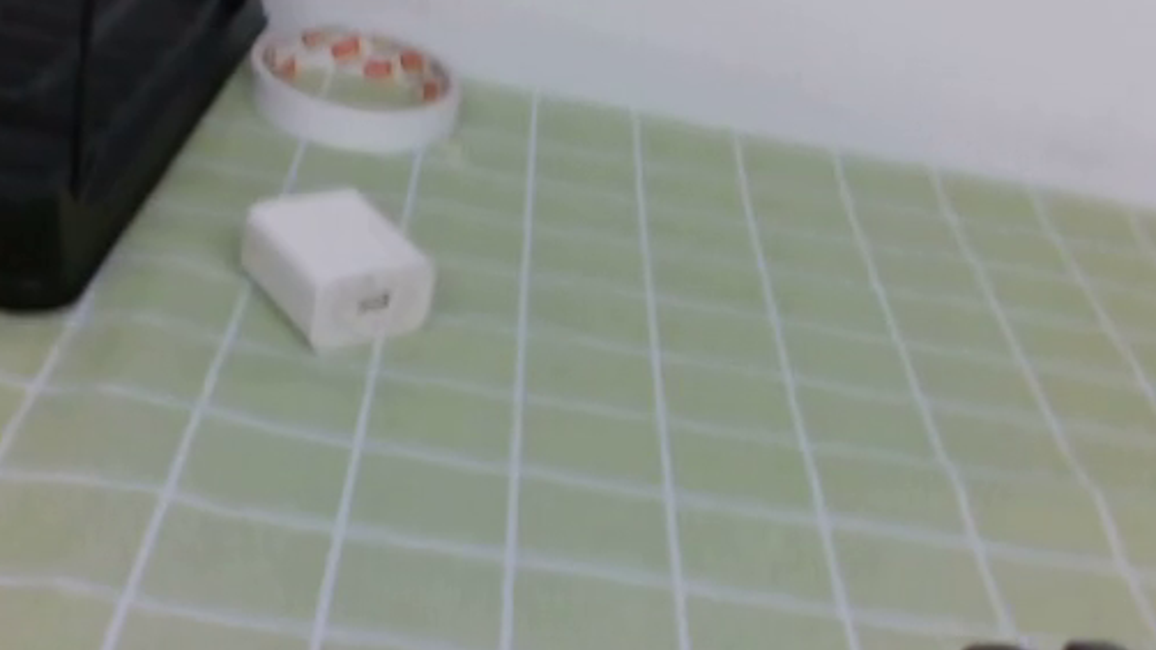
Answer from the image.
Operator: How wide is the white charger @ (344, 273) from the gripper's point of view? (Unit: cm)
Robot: Approximately 6.4 centimeters.
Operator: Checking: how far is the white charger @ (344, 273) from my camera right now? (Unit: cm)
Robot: Approximately 46.3 centimeters.
